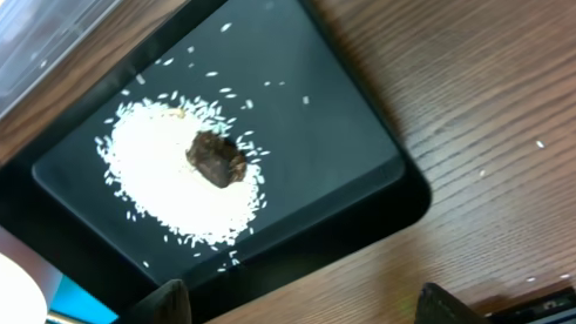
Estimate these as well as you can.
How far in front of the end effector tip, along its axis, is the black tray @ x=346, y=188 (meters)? 0.180 m
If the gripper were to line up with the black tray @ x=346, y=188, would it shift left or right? right
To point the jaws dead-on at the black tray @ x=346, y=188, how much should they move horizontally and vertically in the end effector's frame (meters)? right by 0.033 m, down by 0.065 m
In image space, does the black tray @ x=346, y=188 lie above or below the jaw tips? above
